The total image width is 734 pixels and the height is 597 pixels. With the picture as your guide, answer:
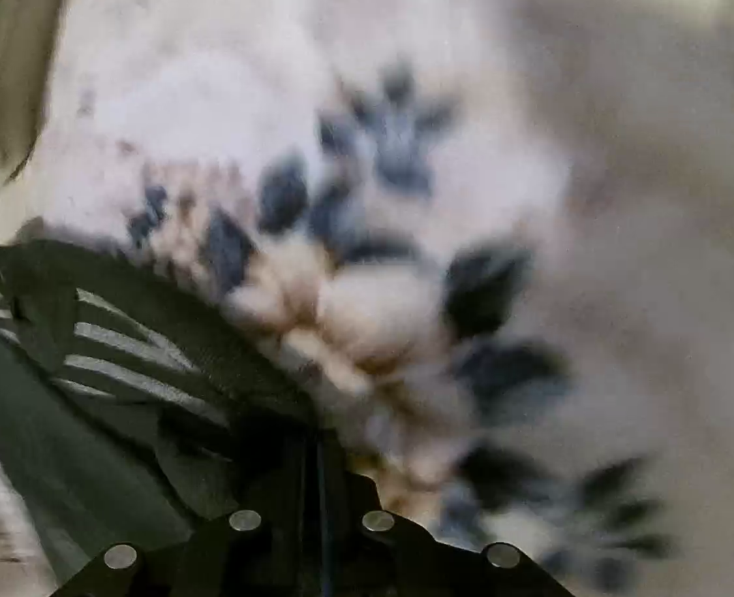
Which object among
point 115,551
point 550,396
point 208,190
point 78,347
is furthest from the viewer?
point 78,347

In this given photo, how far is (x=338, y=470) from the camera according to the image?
0.092m

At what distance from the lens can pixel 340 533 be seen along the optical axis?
7.2 cm

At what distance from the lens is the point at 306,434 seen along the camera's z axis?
0.112 m

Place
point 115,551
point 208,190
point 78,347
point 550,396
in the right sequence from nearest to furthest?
point 115,551
point 550,396
point 208,190
point 78,347

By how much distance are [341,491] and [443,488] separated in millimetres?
33

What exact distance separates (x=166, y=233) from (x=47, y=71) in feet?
0.584

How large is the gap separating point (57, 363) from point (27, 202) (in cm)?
11.3

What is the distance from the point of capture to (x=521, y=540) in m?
0.094

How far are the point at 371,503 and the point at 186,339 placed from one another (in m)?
0.086

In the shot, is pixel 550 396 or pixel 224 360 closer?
pixel 550 396

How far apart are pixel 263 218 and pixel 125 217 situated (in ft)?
0.256

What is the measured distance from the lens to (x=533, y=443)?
0.290ft

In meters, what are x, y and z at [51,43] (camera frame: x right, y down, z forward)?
(-0.191, -0.175, 0.162)

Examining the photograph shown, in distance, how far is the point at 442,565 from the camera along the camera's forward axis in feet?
0.208

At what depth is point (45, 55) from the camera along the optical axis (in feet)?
0.544

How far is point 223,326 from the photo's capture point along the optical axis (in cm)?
12.9

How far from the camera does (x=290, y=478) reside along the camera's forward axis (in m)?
0.088

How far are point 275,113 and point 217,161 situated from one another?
2.7 cm

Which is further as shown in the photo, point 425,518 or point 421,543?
point 425,518

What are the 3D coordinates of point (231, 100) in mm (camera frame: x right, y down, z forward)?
(-40, -63, 111)

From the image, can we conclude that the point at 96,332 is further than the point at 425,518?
Yes

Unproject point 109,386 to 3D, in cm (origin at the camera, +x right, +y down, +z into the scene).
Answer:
(-12.0, 4.0, 15.9)
